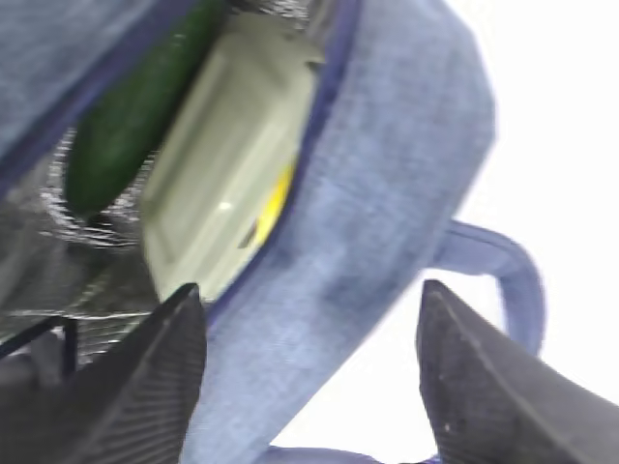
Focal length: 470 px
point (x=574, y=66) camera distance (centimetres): 18
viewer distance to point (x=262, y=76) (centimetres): 20
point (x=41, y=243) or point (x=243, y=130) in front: point (x=243, y=130)
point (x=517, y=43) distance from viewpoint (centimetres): 20
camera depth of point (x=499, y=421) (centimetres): 7
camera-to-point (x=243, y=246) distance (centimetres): 22
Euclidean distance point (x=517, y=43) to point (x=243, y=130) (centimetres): 12
